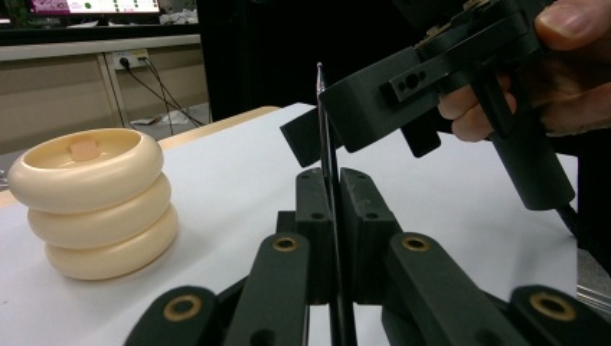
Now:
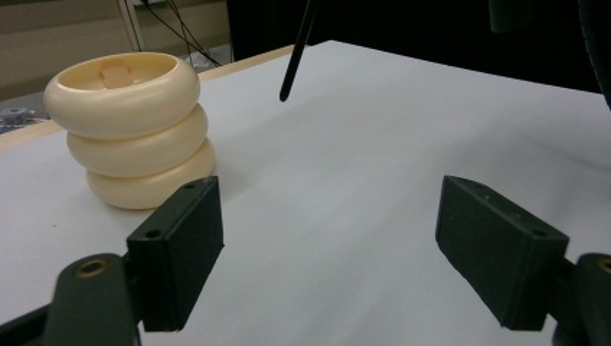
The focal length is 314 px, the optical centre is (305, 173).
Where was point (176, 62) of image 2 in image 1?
[140, 138]
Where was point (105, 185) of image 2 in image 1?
[65, 256]
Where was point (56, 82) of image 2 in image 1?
[22, 162]
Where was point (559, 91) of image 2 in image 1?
hidden
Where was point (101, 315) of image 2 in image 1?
on the gripper
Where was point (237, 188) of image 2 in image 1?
[199, 252]
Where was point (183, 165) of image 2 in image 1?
[145, 233]
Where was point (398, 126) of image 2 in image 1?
hidden
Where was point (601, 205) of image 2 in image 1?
[536, 253]
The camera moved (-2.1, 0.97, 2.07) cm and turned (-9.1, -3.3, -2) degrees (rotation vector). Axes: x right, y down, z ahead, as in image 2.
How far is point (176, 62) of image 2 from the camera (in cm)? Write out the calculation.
Same point in image 1: (140, 138)
Lens distortion: small
With the camera's turn undone = (140, 138) rotated by (9.1, 3.3, 2) degrees = (160, 82)
Disparity in y = 82 - 62 = 20 px
Pixels from centre = 82 - 173 = -91 px
Depth = (focal length * move down - pixels from centre * move ahead) / disparity = (314 * 0.97 - (-91) * 2.07) / 20 = (304.58 - (-188.37)) / 20 = 492.95 / 20 = 24.6 cm
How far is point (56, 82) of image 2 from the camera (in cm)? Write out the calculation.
Same point in image 1: (22, 162)
Lens distortion: small
With the camera's turn undone = (22, 162) rotated by (9.1, 3.3, 2) degrees = (49, 104)
Disparity in y = 104 - 82 = 22 px
Pixels from centre = 104 - 173 = -69 px
Depth = (focal length * move down - pixels from centre * move ahead) / disparity = (314 * 0.97 - (-69) * 2.07) / 22 = (304.58 - (-142.83)) / 22 = 447.41 / 22 = 20.3 cm
